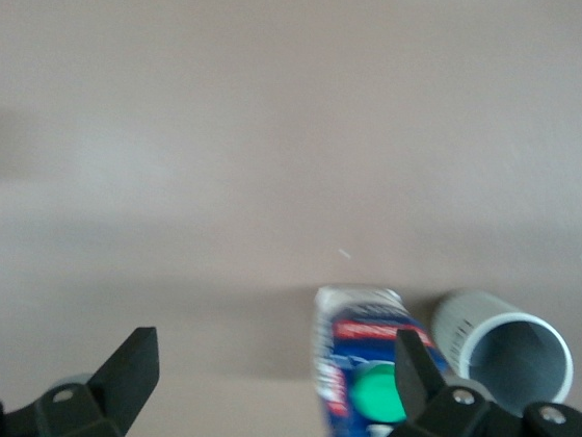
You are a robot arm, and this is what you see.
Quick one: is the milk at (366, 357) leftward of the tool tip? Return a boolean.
false
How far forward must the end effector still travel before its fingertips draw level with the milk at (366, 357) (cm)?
Something like 8.3 cm.
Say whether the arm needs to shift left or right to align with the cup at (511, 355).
Should be right.
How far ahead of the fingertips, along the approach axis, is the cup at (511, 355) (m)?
Approx. 0.201 m.
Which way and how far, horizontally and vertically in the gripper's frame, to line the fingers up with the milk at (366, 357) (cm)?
You'd move 5.1 cm right and 4.3 cm down.
